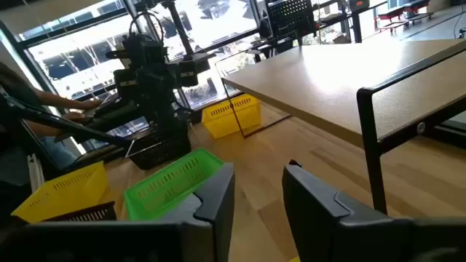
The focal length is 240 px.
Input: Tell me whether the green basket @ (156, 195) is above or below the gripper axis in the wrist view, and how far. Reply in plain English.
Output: In the wrist view, the vertical jog that puts the tool tip in line with the green basket is 19 cm down.
